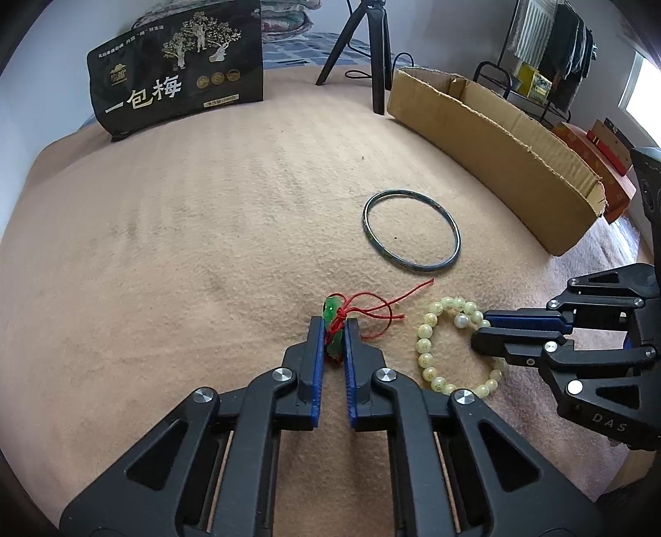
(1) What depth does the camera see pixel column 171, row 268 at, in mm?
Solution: 131 millimeters
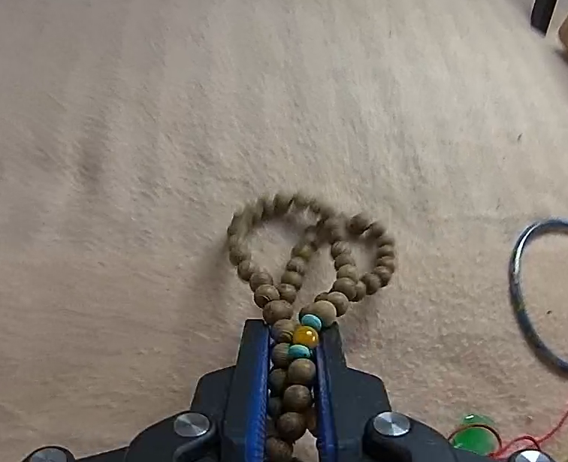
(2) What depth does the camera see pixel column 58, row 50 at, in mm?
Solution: 186 millimeters
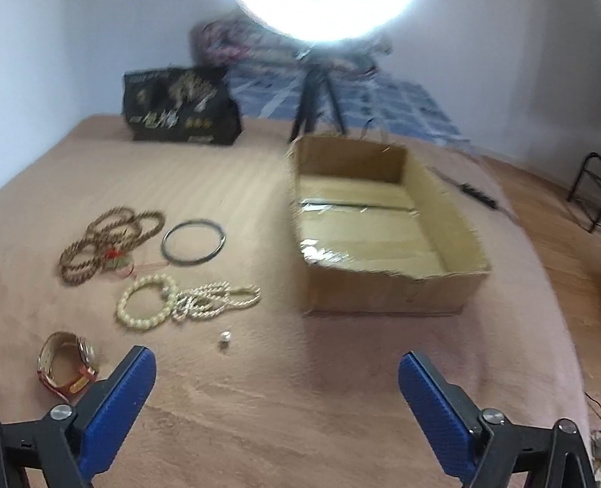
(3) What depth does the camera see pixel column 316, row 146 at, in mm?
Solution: 414 millimeters
